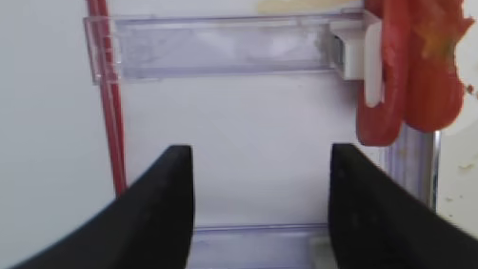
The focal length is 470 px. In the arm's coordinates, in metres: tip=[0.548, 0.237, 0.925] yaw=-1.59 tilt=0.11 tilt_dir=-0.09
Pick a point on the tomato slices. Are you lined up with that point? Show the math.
Tomato slices: pixel (414, 44)
Spot straight below the gripper: (256, 49)
Offset right in the picture ~ 0.074 m
Offset up in the picture ~ 0.012 m
Picture right, in the arm's axes = (cos(yaw), sin(yaw)) = (cos(-1.59), sin(-1.59)) = (-0.019, -1.000)
Picture up, in the arm's axes = (-sin(yaw), cos(yaw)) = (1.000, -0.019)
Move = offset right * picture right + offset up * picture up = 0.074 * (-0.019, -1.000) + 0.012 * (1.000, -0.019) = (0.011, -0.074) m
New position = tip + move = (0.548, 0.237) + (0.011, -0.074) = (0.559, 0.163) m
Distance to move = sqrt(0.011**2 + (-0.074)**2) = 0.075 m
Lined up (within 0.02 m)? 0.075 >= 0.02, so no
